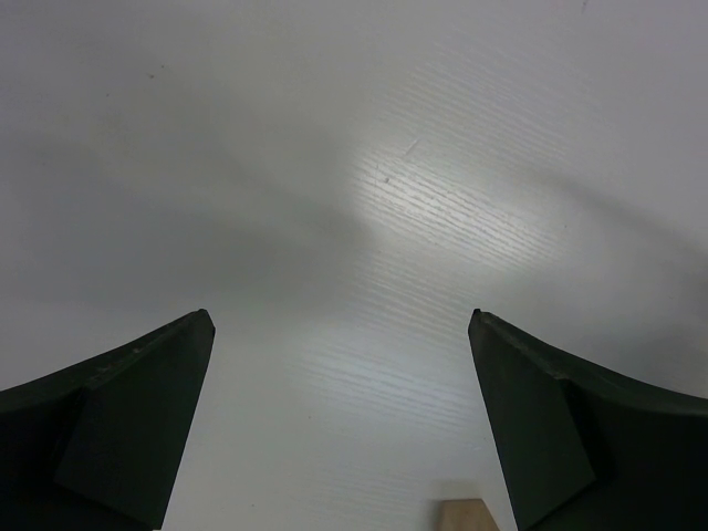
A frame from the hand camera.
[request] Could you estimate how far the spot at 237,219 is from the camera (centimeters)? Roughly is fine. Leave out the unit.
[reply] 21
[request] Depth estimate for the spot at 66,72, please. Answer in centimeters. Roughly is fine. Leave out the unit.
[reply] 19
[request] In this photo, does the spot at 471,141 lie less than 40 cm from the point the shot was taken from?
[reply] Yes.
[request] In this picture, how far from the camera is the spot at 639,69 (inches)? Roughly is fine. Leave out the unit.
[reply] 9
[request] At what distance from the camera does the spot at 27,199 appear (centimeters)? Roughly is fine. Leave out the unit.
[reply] 20
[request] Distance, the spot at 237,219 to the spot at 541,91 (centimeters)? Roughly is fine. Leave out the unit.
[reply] 17
